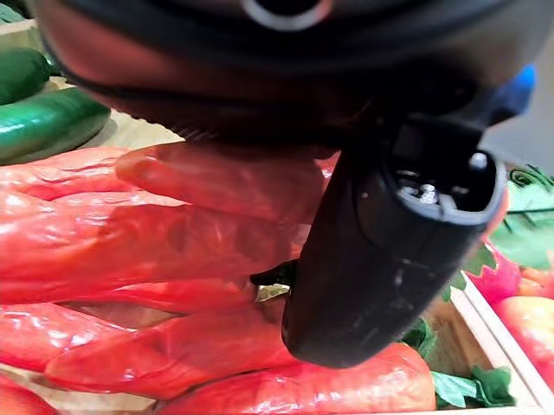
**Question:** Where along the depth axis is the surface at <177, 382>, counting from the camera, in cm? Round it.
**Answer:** about 11 centimeters

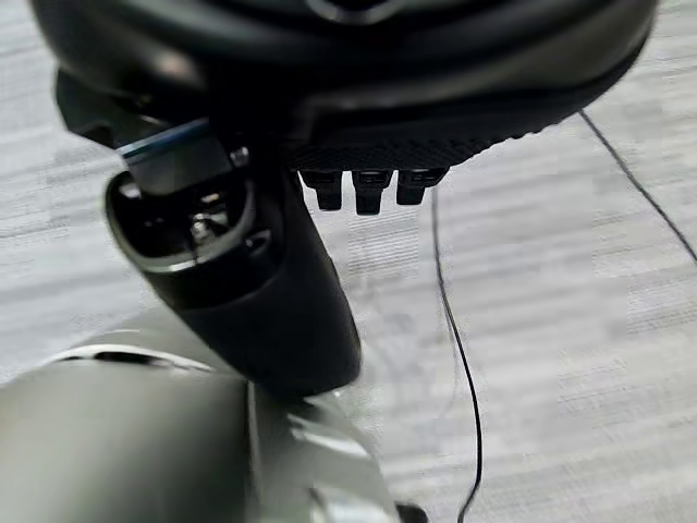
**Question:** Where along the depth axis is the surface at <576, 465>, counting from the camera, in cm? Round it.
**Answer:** about 56 centimeters

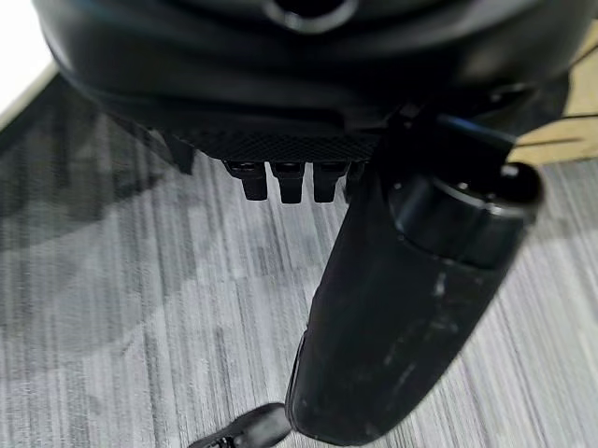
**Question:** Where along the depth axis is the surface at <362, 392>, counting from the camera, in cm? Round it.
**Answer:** about 7 centimeters

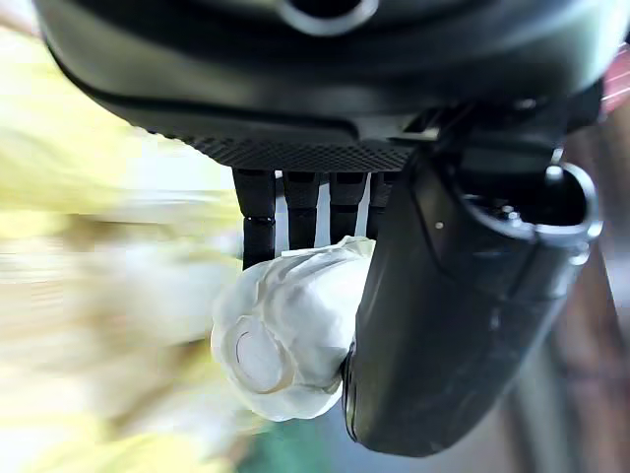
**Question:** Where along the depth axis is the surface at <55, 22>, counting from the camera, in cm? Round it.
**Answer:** about 4 centimeters

